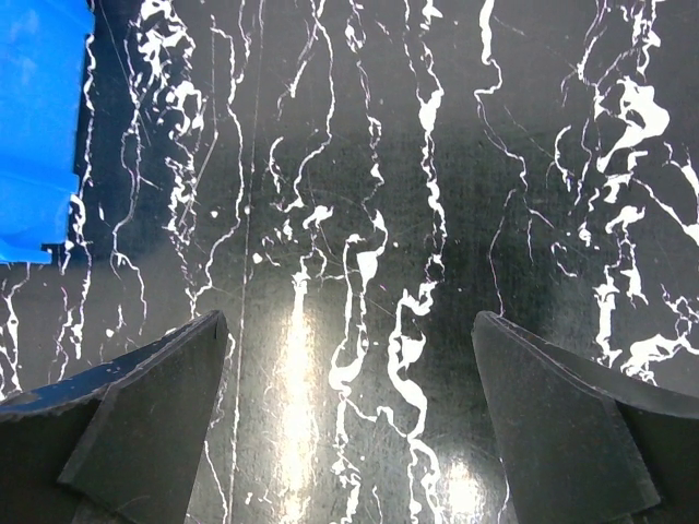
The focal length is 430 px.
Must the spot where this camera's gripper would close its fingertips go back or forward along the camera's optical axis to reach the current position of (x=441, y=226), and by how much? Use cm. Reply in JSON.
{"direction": "forward", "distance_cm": 12.6}

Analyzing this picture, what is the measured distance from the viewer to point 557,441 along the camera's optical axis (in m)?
0.088

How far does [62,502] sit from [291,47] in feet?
1.032

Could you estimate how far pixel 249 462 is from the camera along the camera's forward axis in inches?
11.61

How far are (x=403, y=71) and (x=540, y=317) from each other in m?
0.184

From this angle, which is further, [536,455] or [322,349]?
[322,349]

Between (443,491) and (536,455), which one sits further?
(443,491)

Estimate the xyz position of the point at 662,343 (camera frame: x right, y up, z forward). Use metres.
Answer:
(0.176, -0.044, 0.241)

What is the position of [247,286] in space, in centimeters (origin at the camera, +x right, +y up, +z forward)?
(-7.6, -1.4, 30.5)

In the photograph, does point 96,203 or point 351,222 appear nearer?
point 351,222

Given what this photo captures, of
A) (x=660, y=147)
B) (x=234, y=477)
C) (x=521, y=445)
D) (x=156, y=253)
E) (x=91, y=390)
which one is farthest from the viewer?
(x=156, y=253)

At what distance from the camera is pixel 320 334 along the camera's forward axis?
28.9 cm

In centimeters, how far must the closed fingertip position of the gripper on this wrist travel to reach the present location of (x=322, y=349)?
14.5

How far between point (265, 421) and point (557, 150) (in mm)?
260

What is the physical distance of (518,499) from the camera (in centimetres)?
11.2

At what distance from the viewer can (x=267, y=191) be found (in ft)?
1.007

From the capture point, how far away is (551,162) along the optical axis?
262mm

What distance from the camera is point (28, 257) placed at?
30.6 cm

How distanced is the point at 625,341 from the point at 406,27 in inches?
9.62

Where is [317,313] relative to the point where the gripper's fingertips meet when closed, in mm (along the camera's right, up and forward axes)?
(-23, -13, 142)

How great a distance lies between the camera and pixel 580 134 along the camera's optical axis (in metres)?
0.259

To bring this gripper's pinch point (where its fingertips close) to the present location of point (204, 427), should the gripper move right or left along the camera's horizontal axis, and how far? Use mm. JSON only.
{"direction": "left", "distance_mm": 42}

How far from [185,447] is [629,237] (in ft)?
0.840

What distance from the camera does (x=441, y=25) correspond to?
0.286 metres

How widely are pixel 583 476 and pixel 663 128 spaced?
251 millimetres

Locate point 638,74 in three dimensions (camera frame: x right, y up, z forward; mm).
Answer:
(171, 116, 254)

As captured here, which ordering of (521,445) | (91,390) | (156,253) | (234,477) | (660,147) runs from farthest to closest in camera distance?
(156,253), (234,477), (660,147), (521,445), (91,390)
